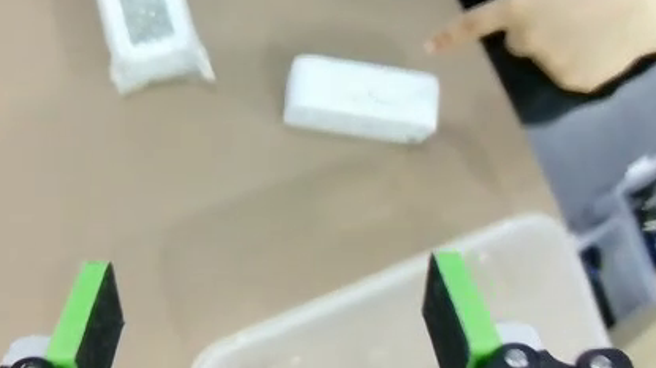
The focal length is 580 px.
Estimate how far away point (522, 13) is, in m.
0.36
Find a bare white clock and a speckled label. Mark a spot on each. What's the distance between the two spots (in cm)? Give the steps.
Bare white clock: pixel (364, 98), depth ≈ 48.7 cm
Speckled label: pixel (141, 5), depth ≈ 51.5 cm
Offset across the image ≈ 21.5 cm
Depth offset = 51.5 - 48.7 = 2.8 cm
Total distance = √(offset across the image² + depth offset²) = √(21.5² + 2.8²) = 21.7 cm
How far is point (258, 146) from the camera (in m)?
0.54
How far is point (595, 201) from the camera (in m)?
1.45
